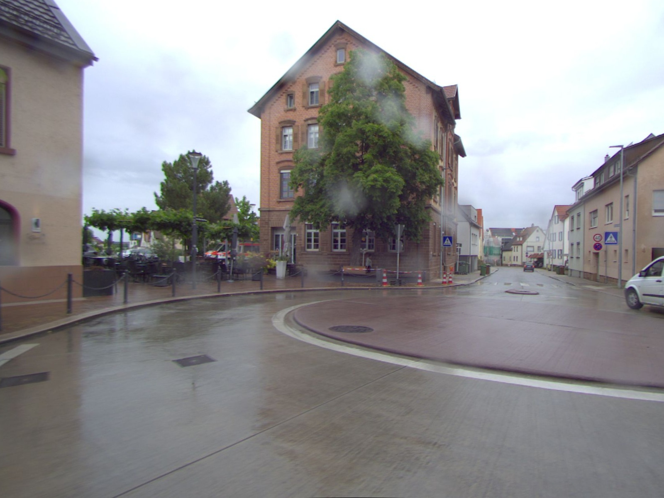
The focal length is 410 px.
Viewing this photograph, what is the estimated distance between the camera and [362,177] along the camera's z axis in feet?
64.6

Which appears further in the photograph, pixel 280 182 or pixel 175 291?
pixel 280 182

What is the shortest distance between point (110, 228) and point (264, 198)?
1127cm

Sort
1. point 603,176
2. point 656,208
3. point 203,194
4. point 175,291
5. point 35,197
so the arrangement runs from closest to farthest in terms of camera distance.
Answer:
point 35,197, point 175,291, point 656,208, point 603,176, point 203,194

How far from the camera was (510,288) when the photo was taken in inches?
732

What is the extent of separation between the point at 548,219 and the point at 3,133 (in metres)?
75.4

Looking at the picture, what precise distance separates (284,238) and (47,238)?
53.5 ft

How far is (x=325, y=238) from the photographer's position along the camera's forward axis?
98.3ft

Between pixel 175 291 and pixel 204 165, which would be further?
pixel 204 165

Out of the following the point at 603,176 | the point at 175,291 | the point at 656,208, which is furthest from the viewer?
the point at 603,176

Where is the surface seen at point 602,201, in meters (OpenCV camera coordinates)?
(20.39, -3.41, 29.56)

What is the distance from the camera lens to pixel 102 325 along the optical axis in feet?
41.9

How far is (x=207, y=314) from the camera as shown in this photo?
8926 mm

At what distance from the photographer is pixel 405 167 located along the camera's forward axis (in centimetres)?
2264

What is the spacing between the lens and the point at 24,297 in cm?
1100

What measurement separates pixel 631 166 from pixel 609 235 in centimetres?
403

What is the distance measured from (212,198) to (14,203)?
3852 cm

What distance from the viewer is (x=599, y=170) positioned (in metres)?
31.5

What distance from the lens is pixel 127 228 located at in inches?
892

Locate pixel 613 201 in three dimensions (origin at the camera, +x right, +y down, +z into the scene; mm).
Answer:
(19088, -3115, 26583)

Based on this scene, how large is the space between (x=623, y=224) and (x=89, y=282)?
31.5 meters

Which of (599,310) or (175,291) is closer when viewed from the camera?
(175,291)

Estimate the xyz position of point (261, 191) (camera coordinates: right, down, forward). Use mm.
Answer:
(-5373, -4226, 31987)
